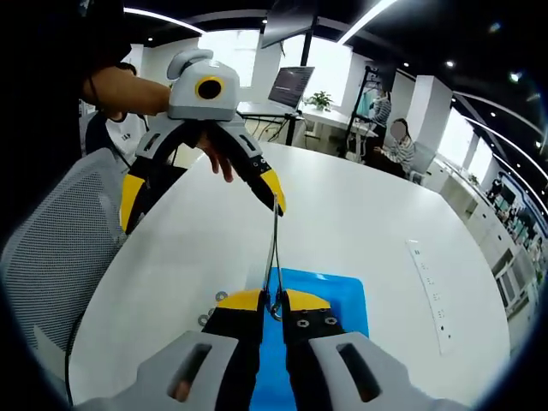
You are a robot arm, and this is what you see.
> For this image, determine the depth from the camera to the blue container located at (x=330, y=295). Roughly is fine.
About 22 cm from the camera.
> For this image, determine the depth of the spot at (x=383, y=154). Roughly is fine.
About 179 cm from the camera.
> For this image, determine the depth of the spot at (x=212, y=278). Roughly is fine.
About 23 cm from the camera.
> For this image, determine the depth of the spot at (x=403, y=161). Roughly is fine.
About 169 cm from the camera.
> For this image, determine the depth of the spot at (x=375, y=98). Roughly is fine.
About 135 cm from the camera.
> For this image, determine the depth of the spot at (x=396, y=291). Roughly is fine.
About 24 cm from the camera.
